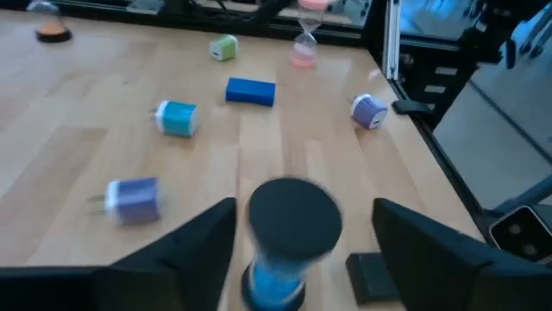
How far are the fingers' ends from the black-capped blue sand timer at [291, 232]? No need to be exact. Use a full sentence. Distance from the claw tips to the black-capped blue sand timer at [291, 232] is estimated at 2 centimetres.
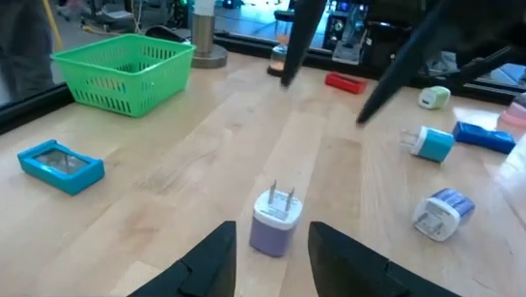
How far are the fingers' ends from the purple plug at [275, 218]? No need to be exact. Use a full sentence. Distance from the claw tips to the purple plug at [275, 218] is estimated at 9 centimetres.
